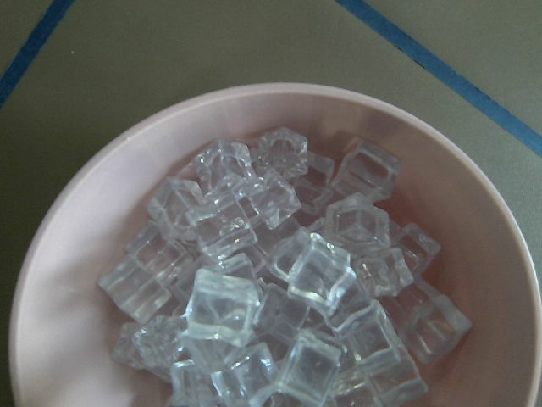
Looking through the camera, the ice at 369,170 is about 18 centimeters away.
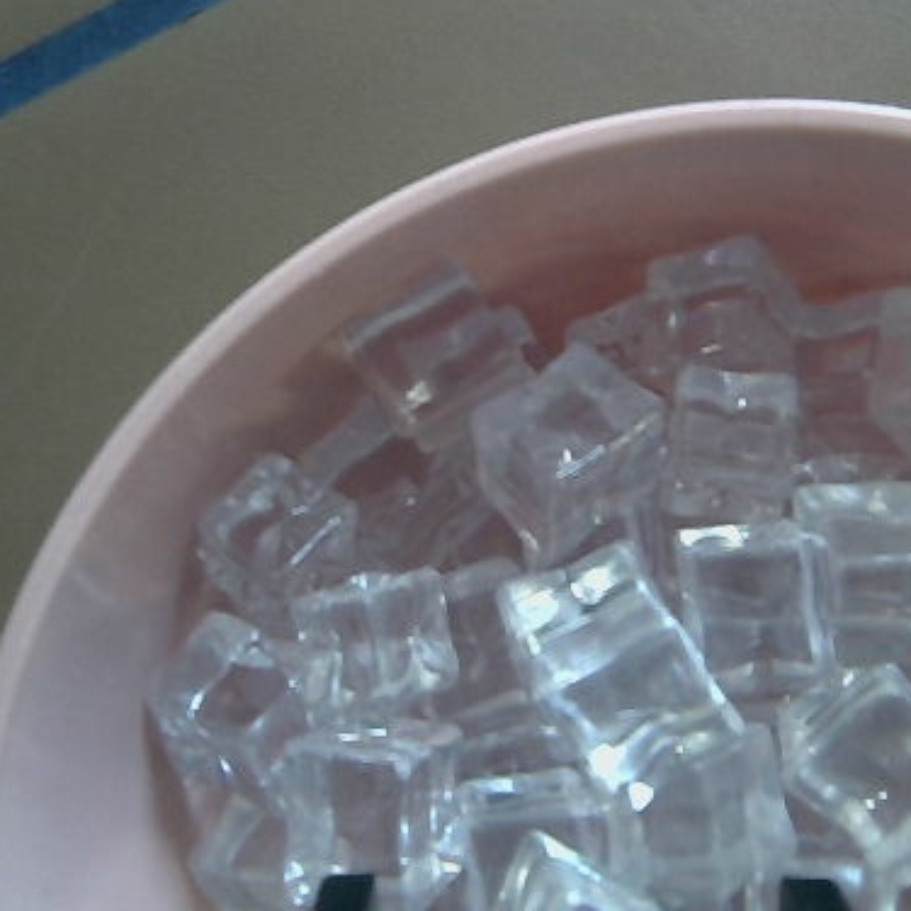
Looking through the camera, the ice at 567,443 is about 18 centimeters away.
